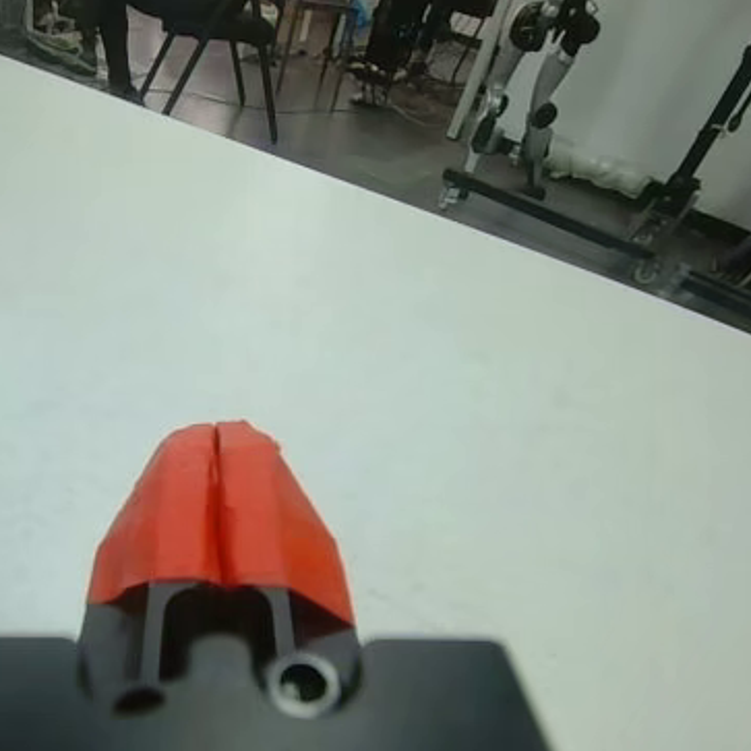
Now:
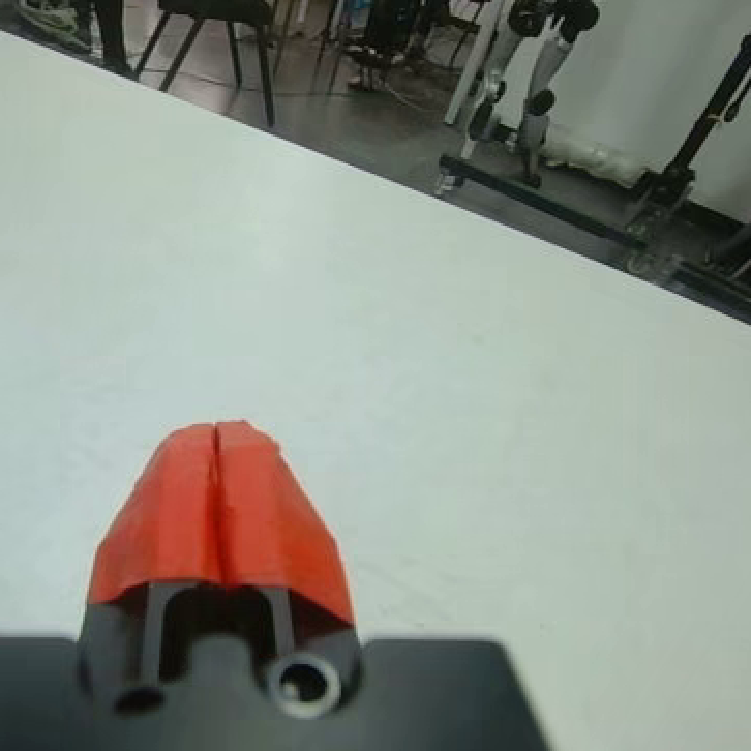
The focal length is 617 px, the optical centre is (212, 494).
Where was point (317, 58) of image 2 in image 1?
[320, 76]
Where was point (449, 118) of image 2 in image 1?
[453, 133]
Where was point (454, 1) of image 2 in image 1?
[455, 17]
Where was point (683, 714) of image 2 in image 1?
[701, 743]
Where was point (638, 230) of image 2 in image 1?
[644, 240]
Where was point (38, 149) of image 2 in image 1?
[41, 173]
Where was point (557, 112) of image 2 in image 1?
[560, 125]
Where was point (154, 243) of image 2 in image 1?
[155, 264]
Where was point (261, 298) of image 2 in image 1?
[263, 318]
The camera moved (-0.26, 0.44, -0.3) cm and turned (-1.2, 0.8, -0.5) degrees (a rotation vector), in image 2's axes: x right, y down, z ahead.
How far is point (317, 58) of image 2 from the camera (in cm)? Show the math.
In image 1: (320, 76)
Lens distortion: small
With the camera's turn undone = (320, 76) rotated by (1.2, -0.8, 0.5) degrees = (316, 59)
Parallax in x = 316 - 317 = -1 px, too small to triangulate
Depth by eye: about 332.6 cm
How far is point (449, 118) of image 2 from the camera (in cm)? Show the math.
In image 1: (453, 133)
Lens distortion: small
With the camera's turn undone = (453, 133) rotated by (1.2, -0.8, 0.5) degrees = (449, 120)
Parallax in y = 120 - 118 = 2 px, too small to triangulate
Depth by eye: about 305.5 cm
